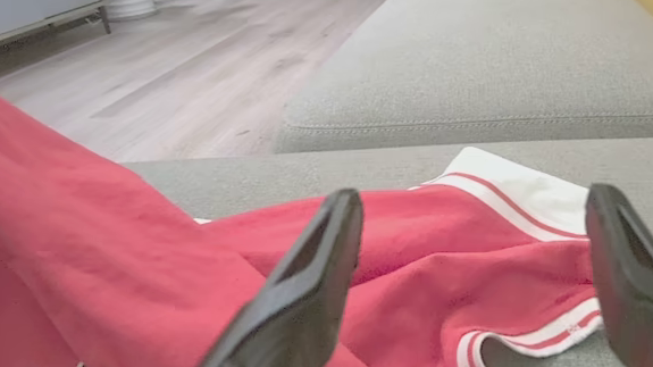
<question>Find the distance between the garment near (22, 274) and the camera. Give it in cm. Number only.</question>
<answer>24.6</answer>
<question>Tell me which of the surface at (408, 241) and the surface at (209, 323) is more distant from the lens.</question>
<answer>surface at (408, 241)</answer>
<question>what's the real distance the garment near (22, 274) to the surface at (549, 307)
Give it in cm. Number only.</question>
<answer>21.5</answer>
